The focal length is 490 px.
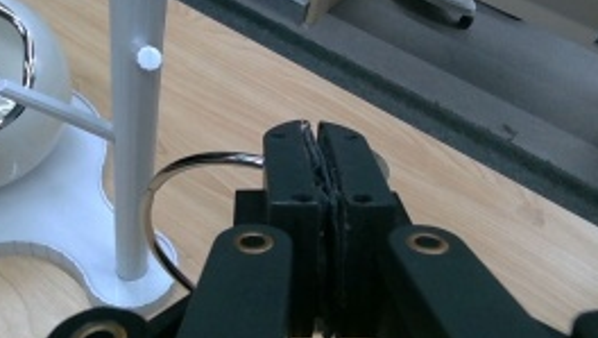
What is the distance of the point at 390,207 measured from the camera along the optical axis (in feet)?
0.264

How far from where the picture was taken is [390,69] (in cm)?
161.7

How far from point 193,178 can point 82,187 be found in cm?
8.2

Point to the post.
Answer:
[132, 64]

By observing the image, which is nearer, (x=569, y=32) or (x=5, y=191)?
(x=5, y=191)

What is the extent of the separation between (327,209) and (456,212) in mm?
365

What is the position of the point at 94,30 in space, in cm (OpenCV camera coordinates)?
(-20.6, -13.8, 47.2)

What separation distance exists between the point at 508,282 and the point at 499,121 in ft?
4.226

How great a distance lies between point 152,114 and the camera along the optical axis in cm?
20.4

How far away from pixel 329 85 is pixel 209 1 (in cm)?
129.0

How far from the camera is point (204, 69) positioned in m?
0.471

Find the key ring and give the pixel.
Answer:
[200,162]

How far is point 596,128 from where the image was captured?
167.6 cm

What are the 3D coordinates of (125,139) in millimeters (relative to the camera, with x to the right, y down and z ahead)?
(-75, -13, 209)

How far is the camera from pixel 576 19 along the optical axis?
4.265ft

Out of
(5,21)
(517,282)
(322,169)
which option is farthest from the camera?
(517,282)

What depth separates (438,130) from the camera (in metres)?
1.470

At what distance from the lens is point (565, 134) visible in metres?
1.606

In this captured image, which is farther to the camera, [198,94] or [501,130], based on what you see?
[501,130]
